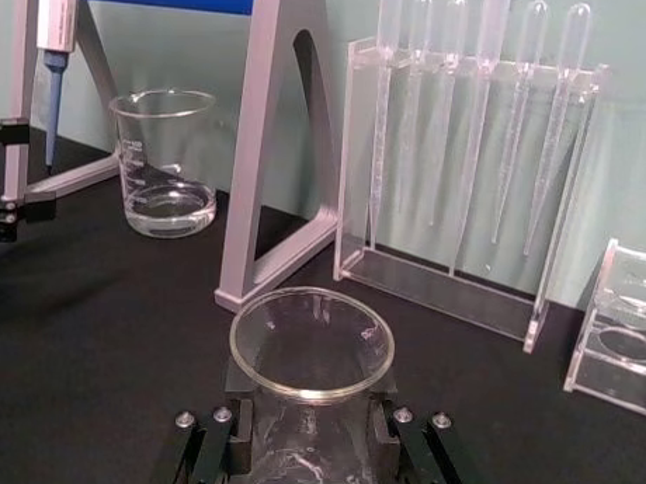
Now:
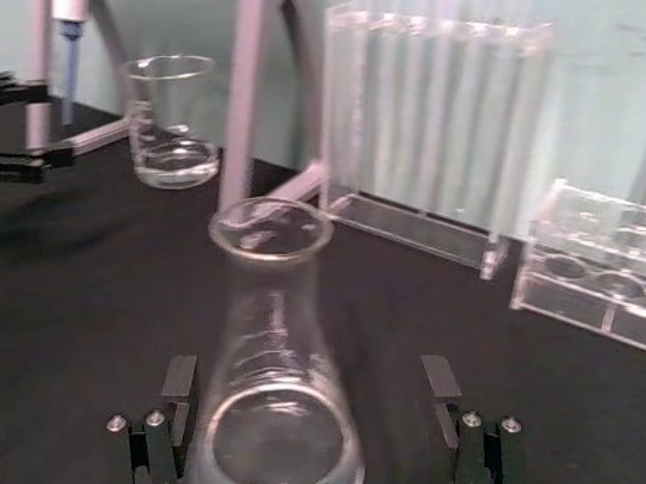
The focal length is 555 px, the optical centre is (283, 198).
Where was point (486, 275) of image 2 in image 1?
[528, 347]
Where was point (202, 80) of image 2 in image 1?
[201, 117]
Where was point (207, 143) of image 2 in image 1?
[203, 186]
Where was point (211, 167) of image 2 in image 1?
[208, 212]
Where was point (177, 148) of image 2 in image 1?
[171, 190]
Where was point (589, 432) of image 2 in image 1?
out of view
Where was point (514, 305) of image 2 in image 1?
[565, 386]
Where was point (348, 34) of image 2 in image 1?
[371, 72]
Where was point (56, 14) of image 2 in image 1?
[41, 43]
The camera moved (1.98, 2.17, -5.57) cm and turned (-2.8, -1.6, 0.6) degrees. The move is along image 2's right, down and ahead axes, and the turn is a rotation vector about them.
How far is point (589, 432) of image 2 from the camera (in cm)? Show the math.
Match in image 1: out of view, so can't triangulate
Estimated depth ≈ 30.5 cm
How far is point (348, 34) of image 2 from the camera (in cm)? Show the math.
Match in image 1: (371, 72)
Lens distortion: small
Corrected for the turn = (371, 72) rotated by (2.8, 1.6, -0.6) degrees = (387, 41)
Parallax in x = 387 − 348 = 39 px
Pixels from centre = 387 − 283 = 104 px
Depth = (focal length × move right − pixels from centre × move ahead) ÷ parallax = (555 × 1.98 − 104 × (-5.57)) ÷ 39 = (1098.9 − (-579.28)) ÷ 39 = 1678.18 ÷ 39 = 43.0 cm
